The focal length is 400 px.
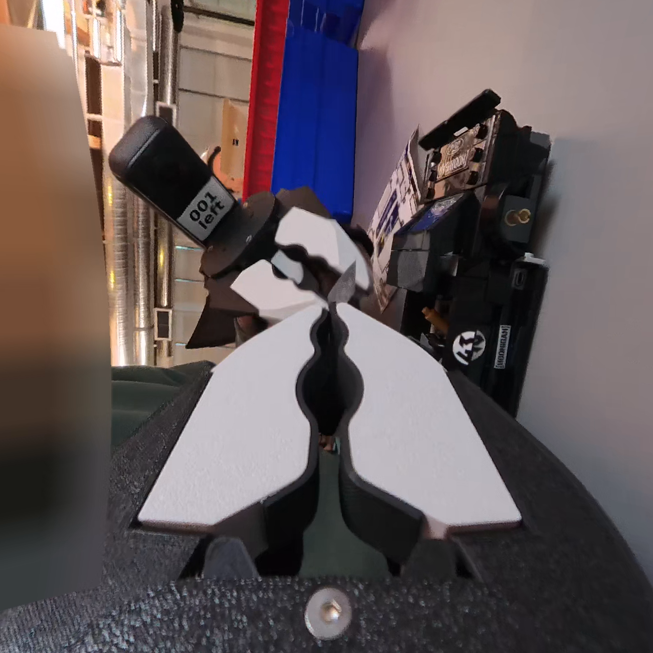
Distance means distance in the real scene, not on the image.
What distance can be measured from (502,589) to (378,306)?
27.9 cm

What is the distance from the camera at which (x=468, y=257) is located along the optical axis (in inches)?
5.79

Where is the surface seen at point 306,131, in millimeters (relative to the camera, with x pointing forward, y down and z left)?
(504, -242, 25)

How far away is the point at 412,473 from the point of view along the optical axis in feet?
0.232

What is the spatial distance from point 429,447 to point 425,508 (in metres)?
0.013

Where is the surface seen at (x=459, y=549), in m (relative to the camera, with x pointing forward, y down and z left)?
(0.059, 0.034, -0.020)

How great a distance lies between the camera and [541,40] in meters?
0.161

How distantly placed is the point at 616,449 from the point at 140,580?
0.117 meters

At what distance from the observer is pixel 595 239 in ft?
0.402

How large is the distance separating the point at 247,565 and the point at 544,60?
0.644 feet

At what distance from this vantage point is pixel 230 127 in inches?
56.92

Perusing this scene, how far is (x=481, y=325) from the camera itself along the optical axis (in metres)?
0.151

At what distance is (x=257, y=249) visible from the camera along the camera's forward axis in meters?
0.267

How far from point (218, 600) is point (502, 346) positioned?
13.0cm

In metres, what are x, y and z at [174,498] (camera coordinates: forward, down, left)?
(0.067, 0.029, 0.026)

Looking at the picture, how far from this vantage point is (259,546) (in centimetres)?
6.8

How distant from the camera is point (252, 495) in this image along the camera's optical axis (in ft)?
0.220
